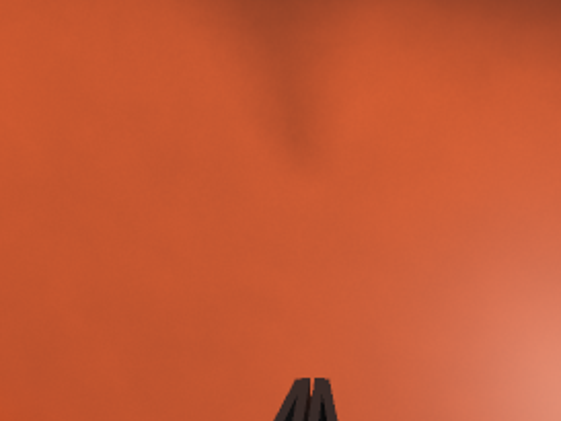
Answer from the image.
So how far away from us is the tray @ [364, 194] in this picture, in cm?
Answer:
15.8 centimeters
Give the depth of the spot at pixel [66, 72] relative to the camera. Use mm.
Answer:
170 millimeters
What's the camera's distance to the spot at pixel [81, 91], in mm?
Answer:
171 millimeters
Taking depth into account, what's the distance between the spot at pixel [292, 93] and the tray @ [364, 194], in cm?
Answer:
2.9 centimeters
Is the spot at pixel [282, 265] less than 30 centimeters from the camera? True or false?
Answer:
true
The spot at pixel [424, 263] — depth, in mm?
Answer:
159 millimeters
